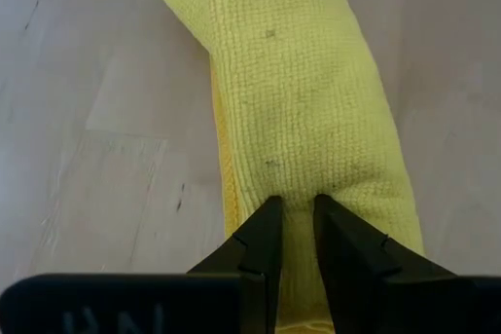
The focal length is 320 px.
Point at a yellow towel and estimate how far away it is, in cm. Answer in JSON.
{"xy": [307, 135], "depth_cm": 9.8}
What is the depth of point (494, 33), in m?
0.110
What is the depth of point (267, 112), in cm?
10.0
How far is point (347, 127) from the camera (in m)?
0.097
